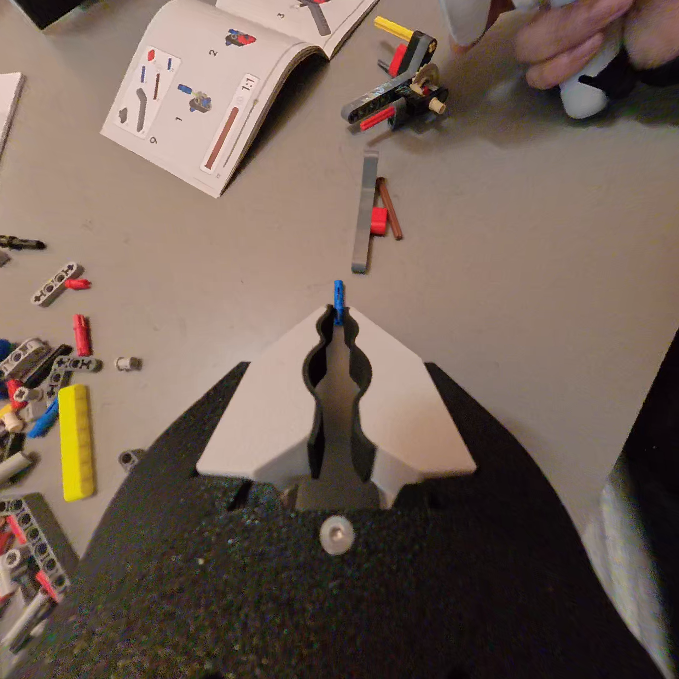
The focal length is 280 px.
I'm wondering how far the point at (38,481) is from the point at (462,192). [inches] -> ~10.7 inches
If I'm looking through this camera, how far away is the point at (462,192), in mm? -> ~168 millimetres
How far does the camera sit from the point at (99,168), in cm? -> ~18.7 centimetres
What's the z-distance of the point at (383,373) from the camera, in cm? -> ~9.2 centimetres
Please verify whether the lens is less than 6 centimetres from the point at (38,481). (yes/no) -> No
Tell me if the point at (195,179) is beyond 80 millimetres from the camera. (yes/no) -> Yes
